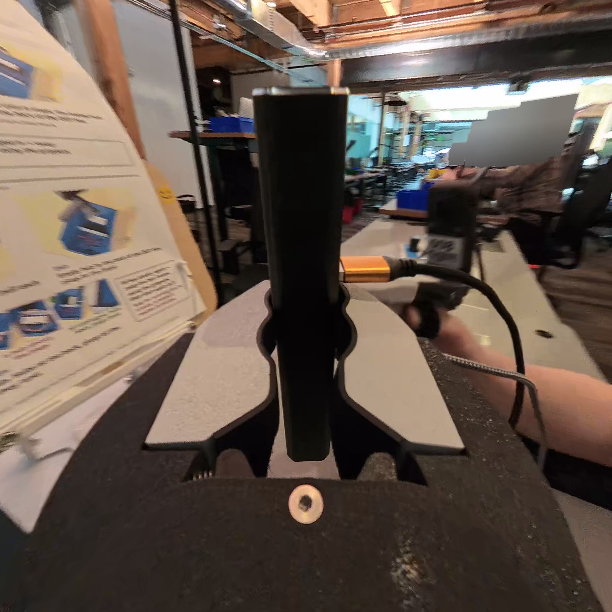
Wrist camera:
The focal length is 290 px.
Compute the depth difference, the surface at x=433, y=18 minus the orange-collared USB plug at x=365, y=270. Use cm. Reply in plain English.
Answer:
Taking the orange-collared USB plug at x=365, y=270 as the reference, the surface at x=433, y=18 is farther away by 423.1 cm.
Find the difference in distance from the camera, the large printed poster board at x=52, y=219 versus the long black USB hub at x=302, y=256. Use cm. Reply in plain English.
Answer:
Relative to the long black USB hub at x=302, y=256, the large printed poster board at x=52, y=219 is further back by 18.8 cm.
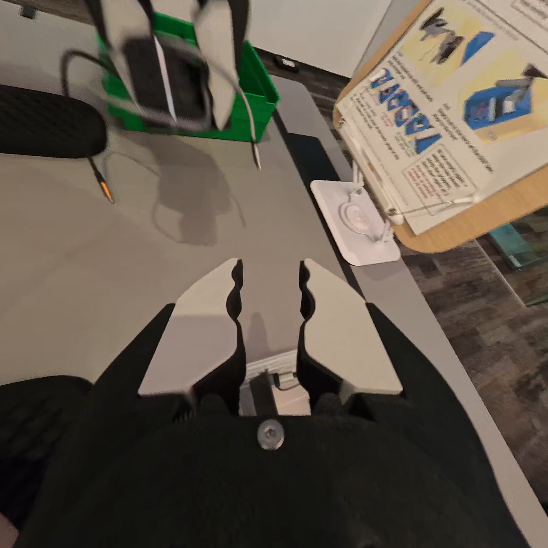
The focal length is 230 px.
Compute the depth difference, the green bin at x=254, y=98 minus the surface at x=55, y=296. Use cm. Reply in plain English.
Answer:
Taking the surface at x=55, y=296 as the reference, the green bin at x=254, y=98 is farther away by 15.7 cm.
